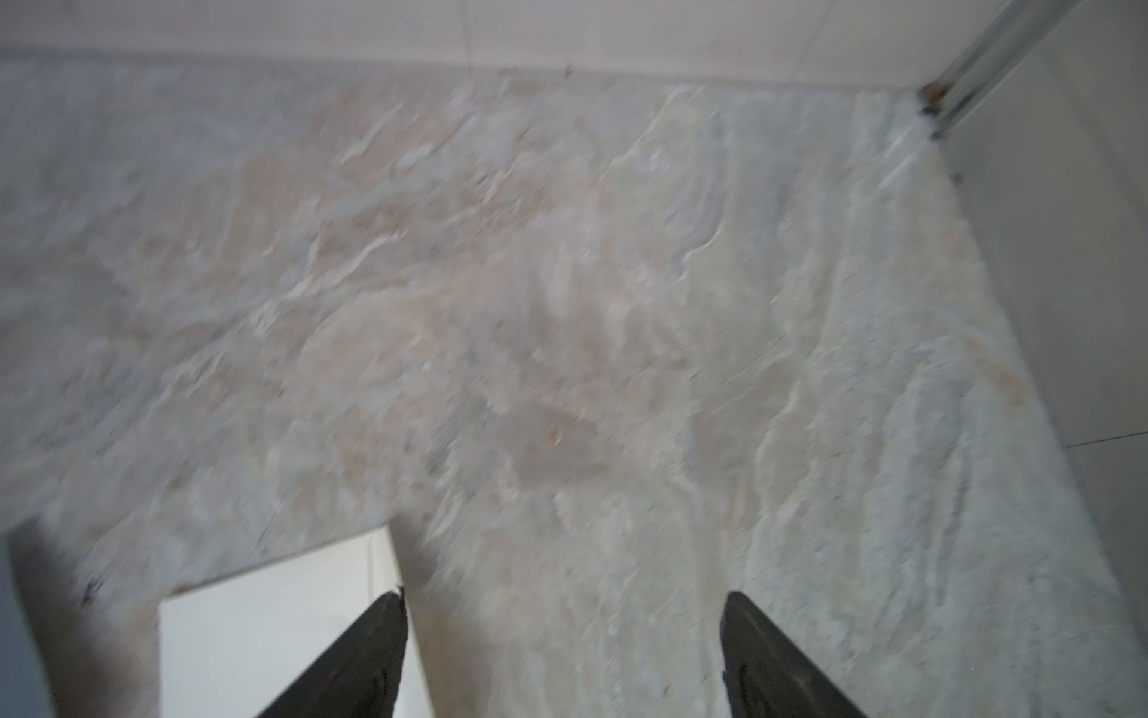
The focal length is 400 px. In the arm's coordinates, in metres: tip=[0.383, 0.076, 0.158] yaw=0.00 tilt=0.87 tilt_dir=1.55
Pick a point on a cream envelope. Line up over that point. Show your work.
Cream envelope: at (281, 621)
Going straight down, the gripper lands at: (543, 589)
Gap right in the picture ≈ -0.139 m
Gap up in the picture ≈ -0.013 m
Picture right, in the arm's axes = (cos(yaw), sin(yaw)) = (cos(0.00), sin(0.00)) = (1.000, 0.000)
Picture up, in the arm's axes = (-sin(yaw), cos(yaw)) = (0.000, 1.000)
Move = gap right × picture right + gap up × picture up = -0.139 × (1.000, 0.000) + (-0.013) × (0.000, 1.000) = (-0.139, -0.013) m
Goal = tip + move = (0.383, 0.076) + (-0.139, -0.013) = (0.244, 0.063) m
Length of the move = √((-0.139)² + (-0.013)²) = 0.140 m
Lined up before the move (within 0.02 m)? 0.140 ≥ 0.02, so no
